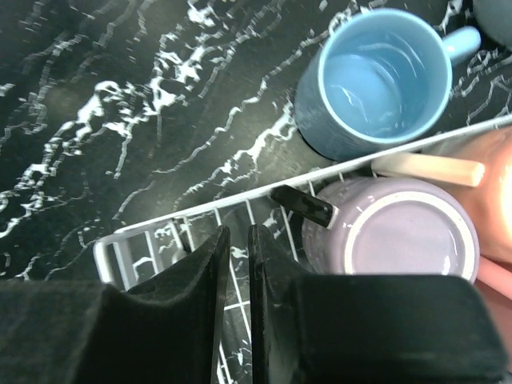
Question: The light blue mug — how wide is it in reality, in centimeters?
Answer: roughly 9.1 cm

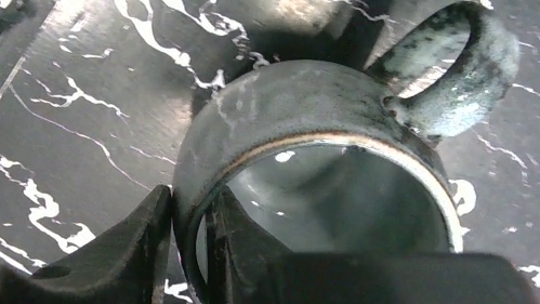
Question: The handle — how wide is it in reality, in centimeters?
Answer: roughly 3.8 cm

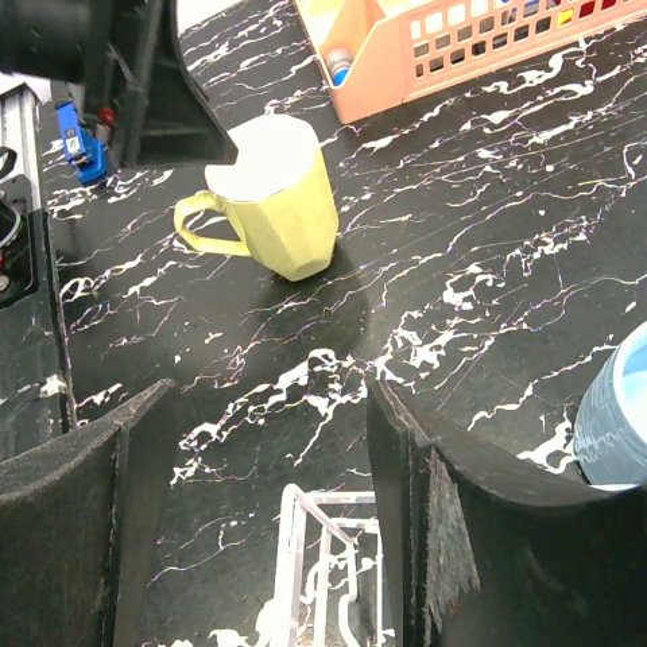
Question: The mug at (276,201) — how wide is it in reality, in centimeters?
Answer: roughly 10.1 cm

